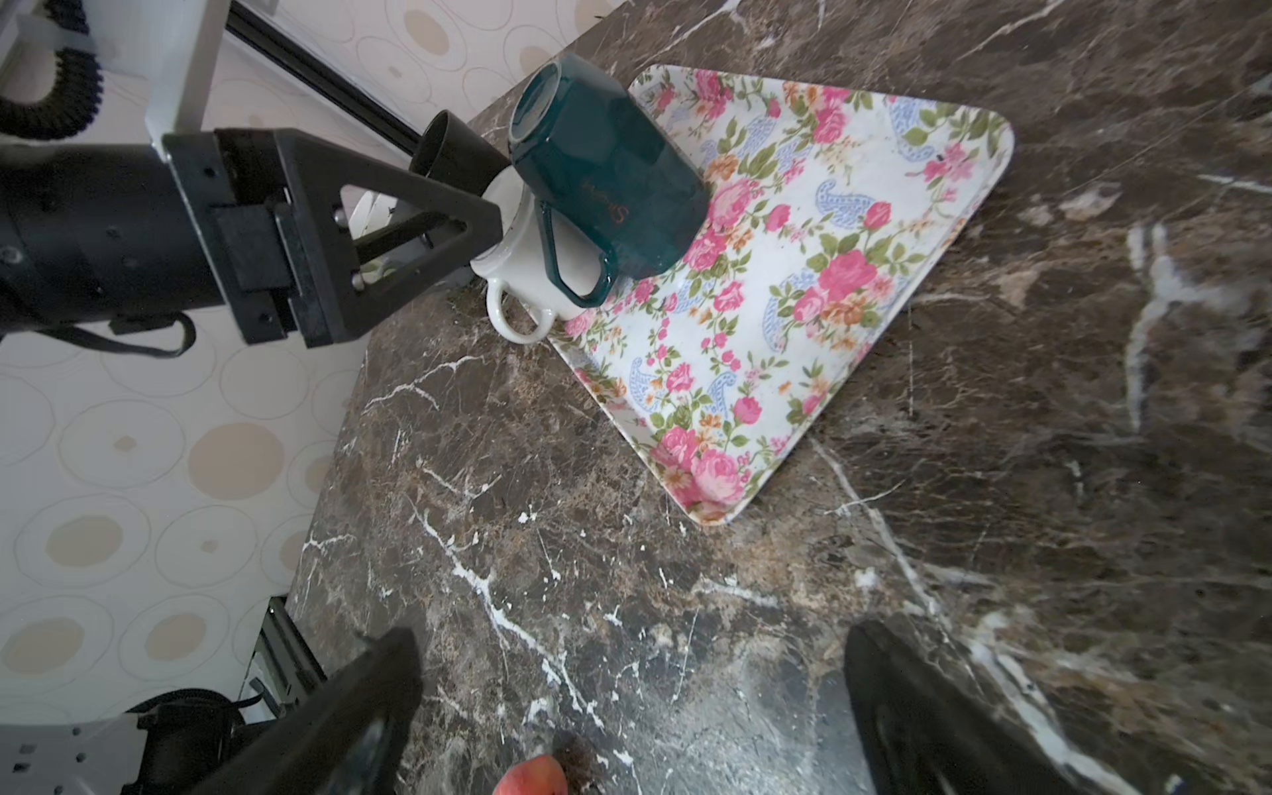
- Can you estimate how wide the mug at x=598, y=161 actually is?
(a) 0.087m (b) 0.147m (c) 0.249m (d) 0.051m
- a
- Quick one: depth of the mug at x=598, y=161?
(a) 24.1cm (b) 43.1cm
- a
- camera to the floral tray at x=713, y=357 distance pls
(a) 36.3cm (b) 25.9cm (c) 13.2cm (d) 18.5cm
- b
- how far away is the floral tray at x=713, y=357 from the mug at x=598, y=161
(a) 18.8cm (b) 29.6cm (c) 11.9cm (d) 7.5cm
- c
